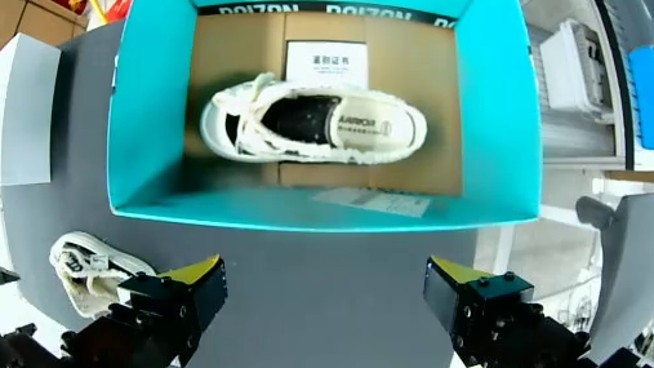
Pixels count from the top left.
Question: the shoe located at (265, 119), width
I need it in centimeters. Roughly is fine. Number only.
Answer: 8

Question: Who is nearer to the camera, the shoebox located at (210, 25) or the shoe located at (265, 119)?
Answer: shoe

